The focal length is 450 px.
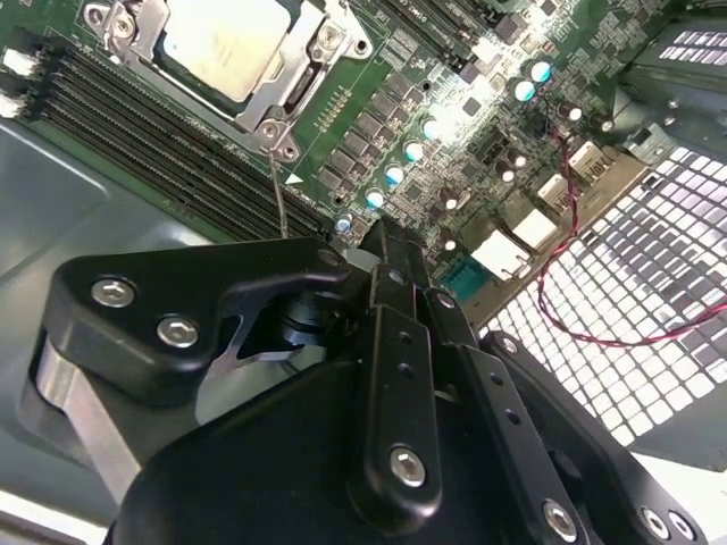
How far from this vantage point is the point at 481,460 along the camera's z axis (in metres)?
0.076

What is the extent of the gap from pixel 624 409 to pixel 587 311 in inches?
1.65

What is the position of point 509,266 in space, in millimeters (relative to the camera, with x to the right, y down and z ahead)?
(67, -2, 205)

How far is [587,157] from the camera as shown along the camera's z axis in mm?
194

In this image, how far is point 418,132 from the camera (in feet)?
0.671

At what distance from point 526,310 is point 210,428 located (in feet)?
0.521

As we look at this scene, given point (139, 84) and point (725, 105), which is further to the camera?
point (139, 84)

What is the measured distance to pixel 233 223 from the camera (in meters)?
0.227

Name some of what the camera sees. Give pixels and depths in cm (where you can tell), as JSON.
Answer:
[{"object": "thin wire locking lever", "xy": [280, 194]}, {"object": "cpu cover", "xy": [306, 87], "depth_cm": 19.3}]

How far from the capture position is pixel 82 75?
0.635 feet

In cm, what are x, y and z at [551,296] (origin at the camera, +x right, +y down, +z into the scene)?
(7.8, 1.1, 18.4)

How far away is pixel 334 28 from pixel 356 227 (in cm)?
8.9

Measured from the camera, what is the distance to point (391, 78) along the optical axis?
18.8 cm

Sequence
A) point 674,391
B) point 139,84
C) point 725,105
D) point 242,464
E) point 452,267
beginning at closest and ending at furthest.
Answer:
1. point 242,464
2. point 674,391
3. point 725,105
4. point 139,84
5. point 452,267

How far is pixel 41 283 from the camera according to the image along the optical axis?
0.511ft

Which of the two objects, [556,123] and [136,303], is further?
[556,123]

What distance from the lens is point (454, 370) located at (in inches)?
3.85

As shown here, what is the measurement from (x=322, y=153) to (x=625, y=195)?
13.1cm
